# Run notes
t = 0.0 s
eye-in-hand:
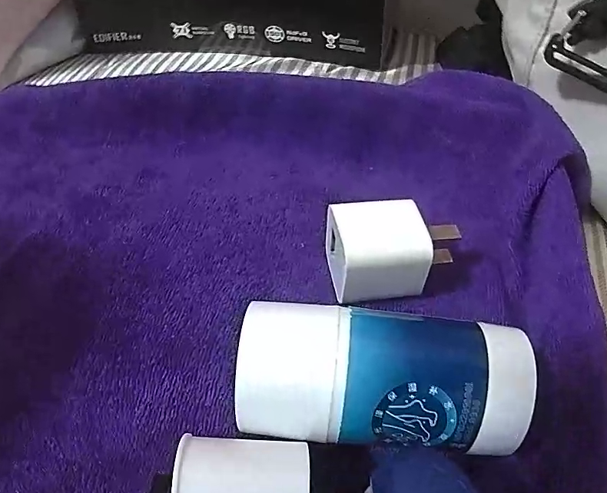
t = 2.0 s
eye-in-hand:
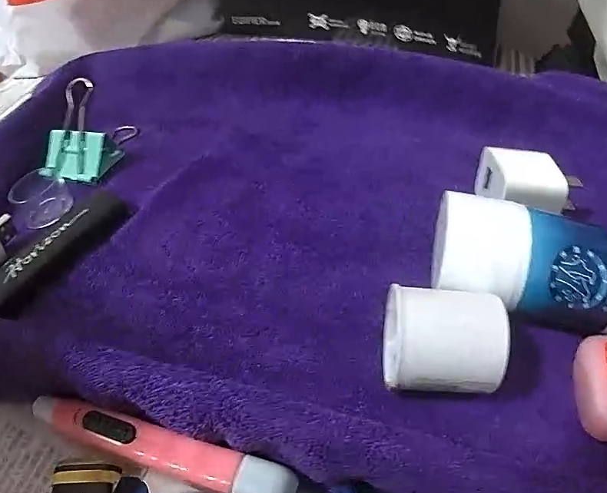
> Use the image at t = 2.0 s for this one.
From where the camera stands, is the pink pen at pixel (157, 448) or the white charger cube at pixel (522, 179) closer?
the pink pen
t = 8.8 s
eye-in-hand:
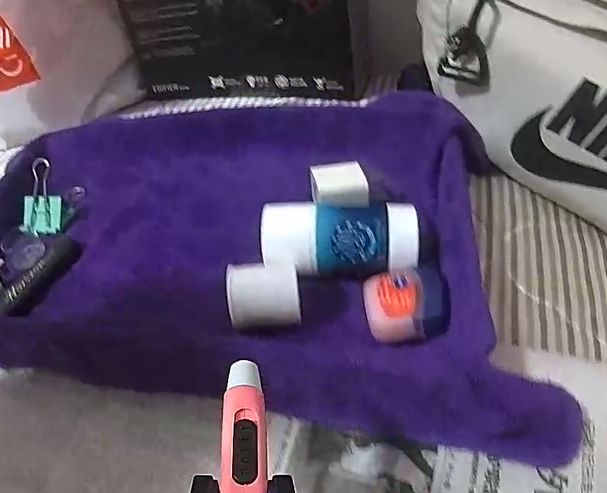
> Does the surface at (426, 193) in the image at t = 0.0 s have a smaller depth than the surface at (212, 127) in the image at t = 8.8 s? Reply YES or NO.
YES
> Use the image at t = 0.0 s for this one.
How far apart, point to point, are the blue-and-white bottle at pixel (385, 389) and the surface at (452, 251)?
~9 cm
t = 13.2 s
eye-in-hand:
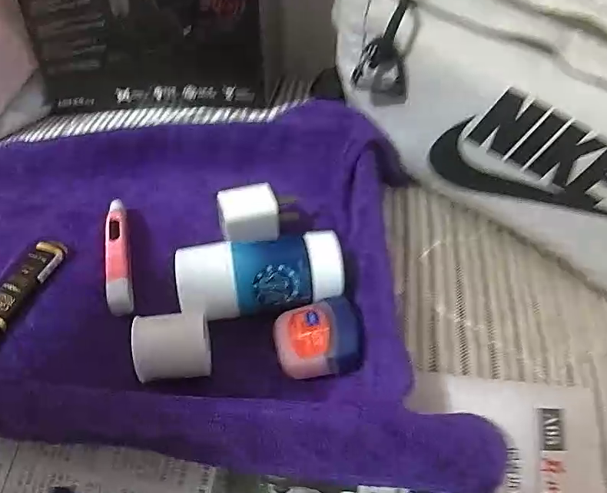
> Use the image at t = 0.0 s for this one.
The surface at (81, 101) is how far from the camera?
~21 cm
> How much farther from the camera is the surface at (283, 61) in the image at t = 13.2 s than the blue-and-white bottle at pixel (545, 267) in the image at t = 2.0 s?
32 cm
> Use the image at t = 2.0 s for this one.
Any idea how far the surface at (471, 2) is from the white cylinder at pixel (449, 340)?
~26 cm
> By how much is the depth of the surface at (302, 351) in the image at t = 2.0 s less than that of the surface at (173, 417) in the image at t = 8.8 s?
5 cm
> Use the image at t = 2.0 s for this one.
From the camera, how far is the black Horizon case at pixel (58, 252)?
~17 cm
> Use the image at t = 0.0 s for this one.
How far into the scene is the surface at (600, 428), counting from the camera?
~10 cm
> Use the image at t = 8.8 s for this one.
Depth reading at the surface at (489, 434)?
~16 cm
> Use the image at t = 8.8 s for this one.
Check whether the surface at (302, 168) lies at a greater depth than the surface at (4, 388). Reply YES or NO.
YES
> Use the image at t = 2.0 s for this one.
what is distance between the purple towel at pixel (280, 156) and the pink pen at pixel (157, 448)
~15 cm
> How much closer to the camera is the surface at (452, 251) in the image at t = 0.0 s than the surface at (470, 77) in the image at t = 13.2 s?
7 cm
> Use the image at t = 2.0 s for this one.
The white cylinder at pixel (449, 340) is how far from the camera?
~12 cm
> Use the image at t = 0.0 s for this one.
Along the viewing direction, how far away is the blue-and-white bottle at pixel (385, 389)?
~10 cm
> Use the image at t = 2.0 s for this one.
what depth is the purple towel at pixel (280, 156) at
~22 cm
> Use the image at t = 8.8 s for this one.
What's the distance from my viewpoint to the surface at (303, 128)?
~33 cm
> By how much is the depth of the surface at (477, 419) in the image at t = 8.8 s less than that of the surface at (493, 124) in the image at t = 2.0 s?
6 cm
